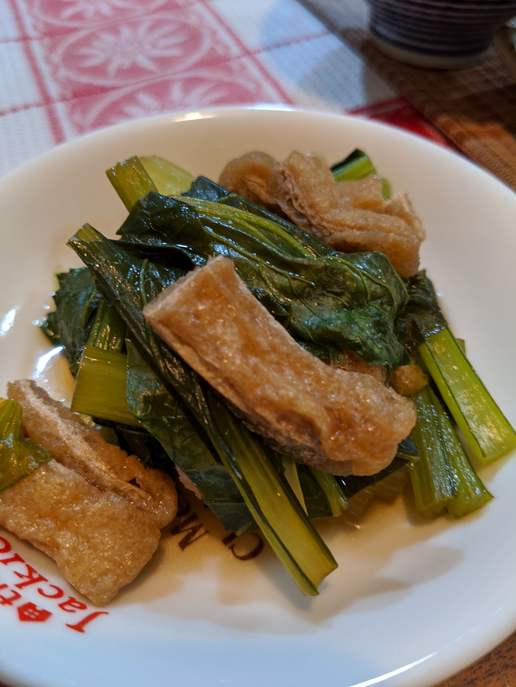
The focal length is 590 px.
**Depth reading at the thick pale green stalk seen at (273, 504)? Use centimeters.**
12 cm

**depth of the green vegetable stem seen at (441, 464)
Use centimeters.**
14 cm

